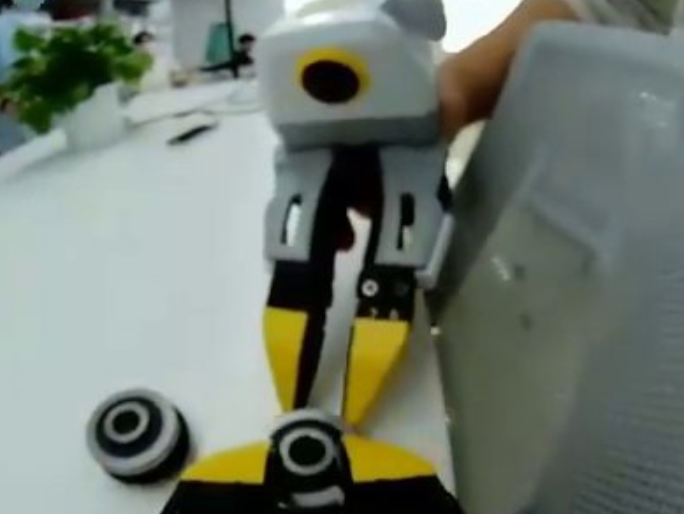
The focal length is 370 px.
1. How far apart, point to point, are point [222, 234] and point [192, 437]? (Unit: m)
approx 0.184 m
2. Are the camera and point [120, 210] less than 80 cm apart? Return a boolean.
True
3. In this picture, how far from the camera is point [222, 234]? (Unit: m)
It's 0.292 m away.
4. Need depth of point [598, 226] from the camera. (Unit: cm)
Somewhere near 15.1 cm.
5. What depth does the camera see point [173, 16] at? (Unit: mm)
It's about 3961 mm away.
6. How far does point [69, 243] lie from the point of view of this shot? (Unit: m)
Estimated at 0.284 m.
